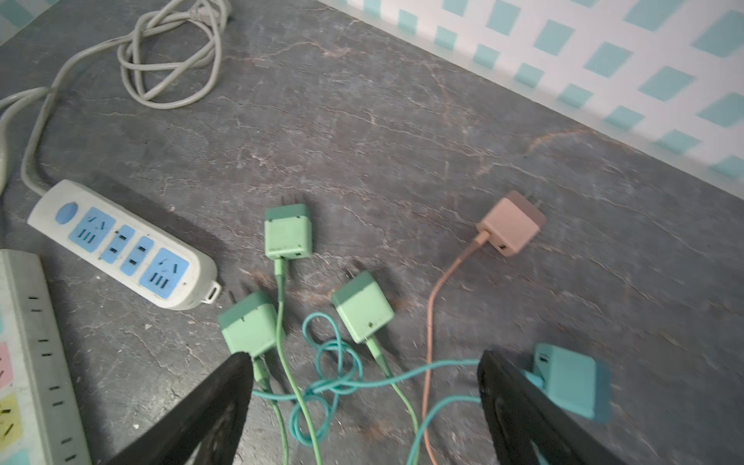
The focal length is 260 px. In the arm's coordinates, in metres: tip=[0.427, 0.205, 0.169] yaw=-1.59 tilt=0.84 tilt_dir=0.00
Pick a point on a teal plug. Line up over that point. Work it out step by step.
Teal plug: pixel (572, 378)
Going straight down, the gripper lands at: (366, 347)
Error right in the picture ≈ 0.162 m
Error up in the picture ≈ -0.021 m
Picture right, in the arm's axes = (cos(yaw), sin(yaw)) = (cos(-1.59), sin(-1.59)) = (-0.019, -1.000)
Picture up, in the arm's axes = (-sin(yaw), cos(yaw)) = (1.000, -0.019)
Move = error right × picture right + error up × picture up = 0.162 × (-0.019, -1.000) + (-0.021) × (1.000, -0.019) = (-0.024, -0.162) m
Goal = tip + move = (0.427, 0.205) + (-0.024, -0.162) = (0.403, 0.043) m
Length of the move = √((-0.024)² + (-0.162)²) = 0.164 m
Lined up before moving (within 0.02 m)? 0.164 ≥ 0.02, so no
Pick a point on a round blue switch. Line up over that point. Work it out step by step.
Round blue switch: pixel (68, 210)
Going straight down, the gripper lands at: (366, 347)
Error right in the picture ≈ -0.287 m
Error up in the picture ≈ 0.116 m
Picture right, in the arm's axes = (cos(yaw), sin(yaw)) = (cos(-1.59), sin(-1.59)) = (-0.019, -1.000)
Picture up, in the arm's axes = (-sin(yaw), cos(yaw)) = (1.000, -0.019)
Move = error right × picture right + error up × picture up = -0.287 × (-0.019, -1.000) + 0.116 × (1.000, -0.019) = (0.121, 0.285) m
Goal = tip + move = (0.427, 0.205) + (0.121, 0.285) = (0.548, 0.490) m
Length of the move = √(0.121² + 0.285²) = 0.310 m
Lined up before moving (within 0.02 m)? 0.310 ≥ 0.02, so no
